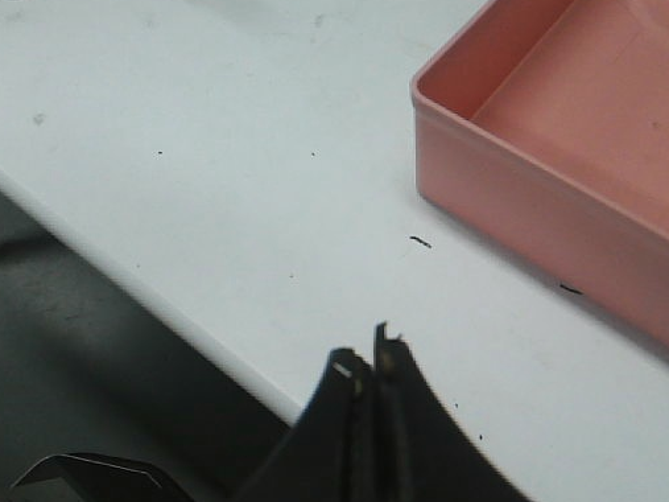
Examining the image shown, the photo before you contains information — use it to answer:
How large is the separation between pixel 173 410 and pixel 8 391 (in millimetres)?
294

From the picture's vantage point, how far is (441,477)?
74mm

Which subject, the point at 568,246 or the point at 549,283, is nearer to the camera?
the point at 568,246

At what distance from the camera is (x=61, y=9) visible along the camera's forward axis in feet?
1.73

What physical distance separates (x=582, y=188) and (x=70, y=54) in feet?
1.29

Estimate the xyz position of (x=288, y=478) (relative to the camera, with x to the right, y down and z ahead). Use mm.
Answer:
(-5, 25, 75)

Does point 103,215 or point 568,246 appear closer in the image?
point 568,246

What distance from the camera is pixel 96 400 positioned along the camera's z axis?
1172 mm

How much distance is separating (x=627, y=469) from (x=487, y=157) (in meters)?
0.18

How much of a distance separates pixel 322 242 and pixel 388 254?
44 mm

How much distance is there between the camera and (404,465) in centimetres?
7.7

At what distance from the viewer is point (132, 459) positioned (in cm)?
112.2

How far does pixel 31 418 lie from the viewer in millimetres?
1159

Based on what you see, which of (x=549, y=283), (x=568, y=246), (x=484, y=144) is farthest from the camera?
(x=549, y=283)

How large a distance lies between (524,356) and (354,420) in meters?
0.32

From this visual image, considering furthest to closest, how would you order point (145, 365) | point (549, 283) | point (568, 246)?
1. point (145, 365)
2. point (549, 283)
3. point (568, 246)

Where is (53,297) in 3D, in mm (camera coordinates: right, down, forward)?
(-531, 87, 1267)

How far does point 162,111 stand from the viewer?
0.48 m

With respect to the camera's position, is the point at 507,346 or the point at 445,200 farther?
the point at 445,200

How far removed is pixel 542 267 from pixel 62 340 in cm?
104.6

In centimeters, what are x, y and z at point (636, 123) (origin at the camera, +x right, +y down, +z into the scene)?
(21.9, -9.2, 46.1)

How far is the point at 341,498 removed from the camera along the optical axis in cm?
7.1

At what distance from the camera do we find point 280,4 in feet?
1.75
